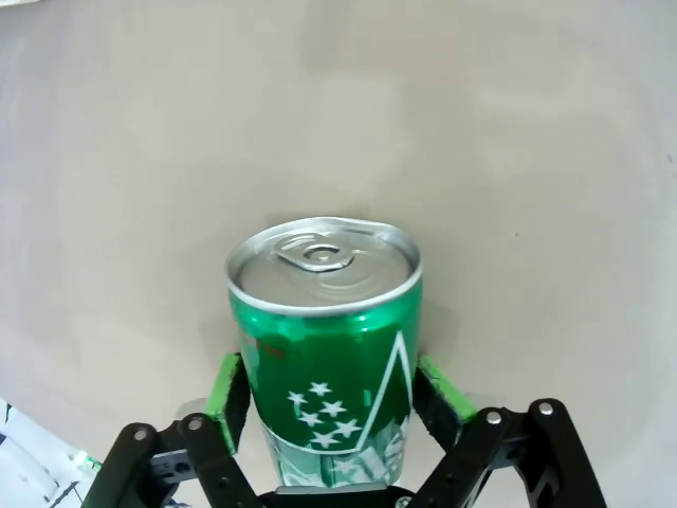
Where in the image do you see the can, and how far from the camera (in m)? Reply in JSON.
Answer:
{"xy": [322, 340], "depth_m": 0.087}

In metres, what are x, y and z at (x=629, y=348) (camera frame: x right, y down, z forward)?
(0.126, 0.037, 0.127)

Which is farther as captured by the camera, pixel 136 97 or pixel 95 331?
pixel 95 331

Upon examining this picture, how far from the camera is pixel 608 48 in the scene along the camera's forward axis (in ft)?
0.264

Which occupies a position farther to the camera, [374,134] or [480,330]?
[480,330]

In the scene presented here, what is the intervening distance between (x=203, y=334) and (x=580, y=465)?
0.474 ft

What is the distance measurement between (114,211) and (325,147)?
88 mm

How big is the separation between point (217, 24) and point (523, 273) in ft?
0.418

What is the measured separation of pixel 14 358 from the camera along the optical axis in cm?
20.5

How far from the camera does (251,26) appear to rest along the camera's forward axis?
9.6 cm

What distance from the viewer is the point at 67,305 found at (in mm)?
163

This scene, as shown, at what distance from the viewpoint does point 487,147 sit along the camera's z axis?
0.103 meters

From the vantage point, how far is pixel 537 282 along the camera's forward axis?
0.120 m

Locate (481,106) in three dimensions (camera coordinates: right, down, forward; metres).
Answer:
(0.041, -0.045, 0.098)

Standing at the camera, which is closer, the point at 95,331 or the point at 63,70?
the point at 63,70

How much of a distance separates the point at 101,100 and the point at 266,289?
3.82 inches

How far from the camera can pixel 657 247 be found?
10.5 centimetres

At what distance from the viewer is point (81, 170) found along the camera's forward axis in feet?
0.412
